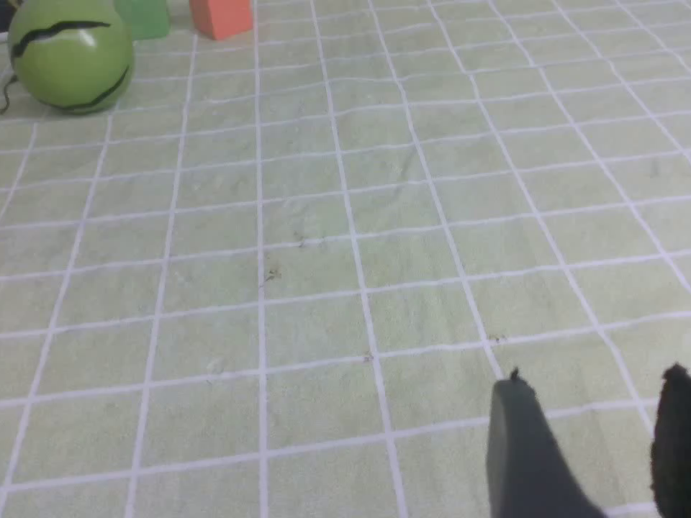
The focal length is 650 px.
Operator: The spot at (282, 99) — depth in millimeters? Just the number.
Robot: 438
Operator: Do you think the spot at (661, 85) or the spot at (570, 442) is closer to the camera?
Robot: spot at (570, 442)
Operator: How far away from the viewer does the spot at (237, 226) sit in millimeters? Just the number.
Robot: 344
Operator: More than 300 mm between the camera and the spot at (182, 88)? Answer yes or no.
Robot: Yes.
Operator: The spot at (220, 473) vs the spot at (260, 170), which is nearer the lens?
Robot: spot at (220, 473)
